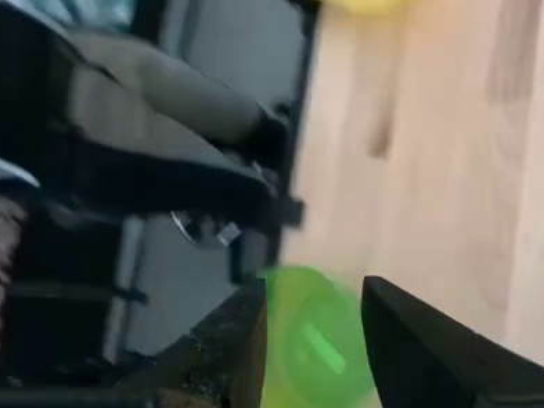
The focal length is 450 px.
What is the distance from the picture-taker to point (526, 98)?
0.280 metres

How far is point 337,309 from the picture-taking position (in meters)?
0.330

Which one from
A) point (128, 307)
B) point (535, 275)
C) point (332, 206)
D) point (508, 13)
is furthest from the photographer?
point (128, 307)

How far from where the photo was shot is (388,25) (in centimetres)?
36.8

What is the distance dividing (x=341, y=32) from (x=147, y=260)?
6.772 feet

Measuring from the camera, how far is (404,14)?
14.12 inches

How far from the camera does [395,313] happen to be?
0.272ft

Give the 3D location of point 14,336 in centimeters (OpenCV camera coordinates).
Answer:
(-115.3, 59.6, 196.2)

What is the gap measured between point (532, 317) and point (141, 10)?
2577mm

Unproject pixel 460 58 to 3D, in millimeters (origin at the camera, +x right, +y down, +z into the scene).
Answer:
(132, -102, 318)

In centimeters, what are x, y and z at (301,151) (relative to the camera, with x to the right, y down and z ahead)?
(2.7, -4.8, 41.4)

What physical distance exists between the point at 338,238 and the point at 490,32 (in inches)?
7.16

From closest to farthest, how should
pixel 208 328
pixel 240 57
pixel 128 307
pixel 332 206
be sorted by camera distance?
pixel 208 328
pixel 332 206
pixel 240 57
pixel 128 307

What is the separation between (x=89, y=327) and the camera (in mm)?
2208

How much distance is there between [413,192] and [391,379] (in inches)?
10.10

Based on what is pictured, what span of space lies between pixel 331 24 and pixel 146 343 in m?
2.049

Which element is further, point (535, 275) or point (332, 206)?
point (332, 206)

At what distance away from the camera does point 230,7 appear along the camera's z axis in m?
2.261

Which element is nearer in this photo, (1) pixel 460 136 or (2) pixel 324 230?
(1) pixel 460 136

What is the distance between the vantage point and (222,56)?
2.221 metres

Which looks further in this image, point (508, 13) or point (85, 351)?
point (85, 351)

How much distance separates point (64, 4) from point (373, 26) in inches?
84.69

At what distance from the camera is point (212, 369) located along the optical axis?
61mm
